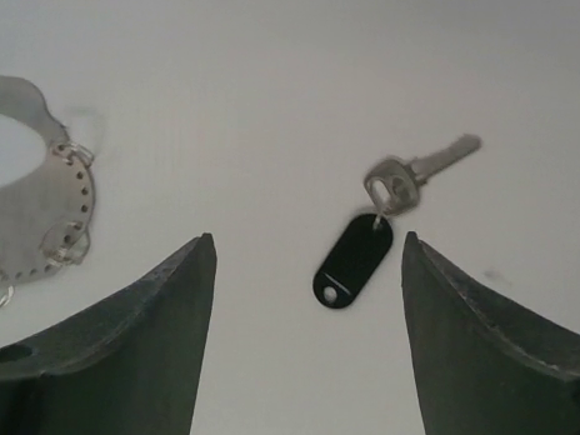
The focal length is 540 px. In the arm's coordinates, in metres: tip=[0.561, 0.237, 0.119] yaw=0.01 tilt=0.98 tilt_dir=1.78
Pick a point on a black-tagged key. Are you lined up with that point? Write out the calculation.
Black-tagged key: at (353, 260)
Where the gripper would land if lowered straight down: (368, 240)
Offset right in the image ≈ -0.007 m
Offset up in the image ≈ -0.009 m
Image right, in the arm's axes = (cos(yaw), sin(yaw)) = (cos(0.01), sin(0.01)) = (1.000, 0.010)
Image up, in the arm's axes = (-sin(yaw), cos(yaw)) = (-0.010, 1.000)
Move = offset right × image right + offset up × image up = -0.007 × (1.000, 0.010) + (-0.009) × (-0.010, 1.000) = (-0.007, -0.009) m
Target = tip + move = (0.561, 0.237) + (-0.007, -0.009) = (0.554, 0.228) m
Length of the move = √((-0.007)² + (-0.009)²) = 0.011 m
Lined up (within 0.02 m)? 0.011 < 0.02, so yes
